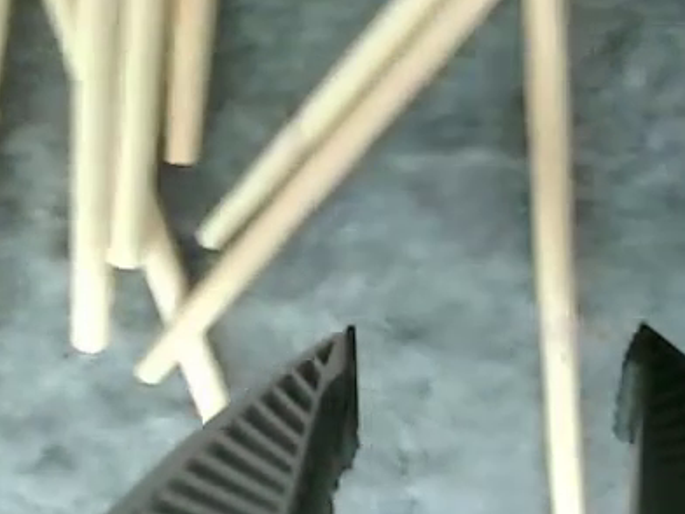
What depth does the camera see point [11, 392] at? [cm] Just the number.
15
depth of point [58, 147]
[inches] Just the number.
5
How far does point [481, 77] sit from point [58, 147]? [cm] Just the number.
7
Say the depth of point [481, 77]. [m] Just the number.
0.12
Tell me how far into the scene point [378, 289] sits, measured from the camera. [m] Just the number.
0.14
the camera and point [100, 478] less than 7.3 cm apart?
No
